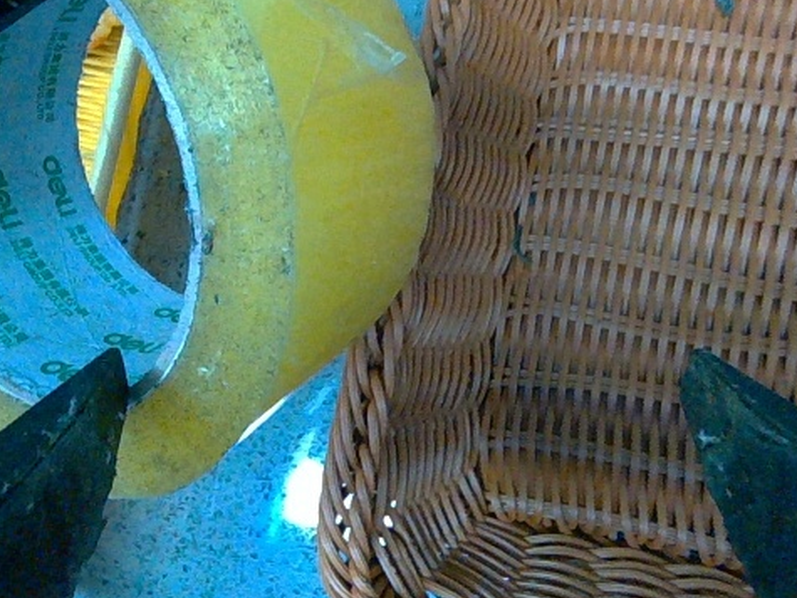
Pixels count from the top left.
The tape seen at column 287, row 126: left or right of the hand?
left
